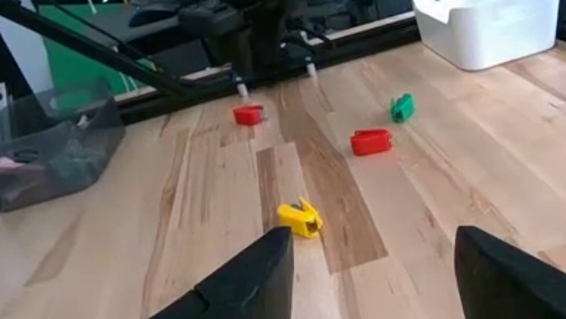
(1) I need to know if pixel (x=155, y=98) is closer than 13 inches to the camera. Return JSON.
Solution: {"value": false}
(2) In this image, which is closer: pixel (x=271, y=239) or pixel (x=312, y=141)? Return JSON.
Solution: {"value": "pixel (x=271, y=239)"}
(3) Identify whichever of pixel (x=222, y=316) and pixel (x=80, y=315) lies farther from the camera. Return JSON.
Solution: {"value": "pixel (x=80, y=315)"}
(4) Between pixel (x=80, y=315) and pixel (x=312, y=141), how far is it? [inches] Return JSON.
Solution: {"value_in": 10.8}
